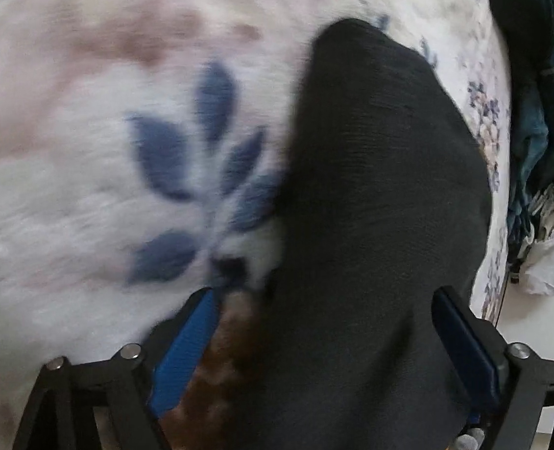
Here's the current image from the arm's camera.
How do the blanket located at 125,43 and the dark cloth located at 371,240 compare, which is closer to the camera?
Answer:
That's the blanket.
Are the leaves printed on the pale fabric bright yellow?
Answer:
No, the leaves printed on the pale fabric are blue.
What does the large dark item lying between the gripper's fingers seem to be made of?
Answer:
It seems to be made of soft fabric.
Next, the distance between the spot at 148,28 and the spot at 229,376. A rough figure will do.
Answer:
Straight line: 12 cm.
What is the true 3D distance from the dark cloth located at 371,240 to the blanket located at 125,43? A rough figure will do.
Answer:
Close to 10 cm.
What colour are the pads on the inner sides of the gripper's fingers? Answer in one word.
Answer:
Blue
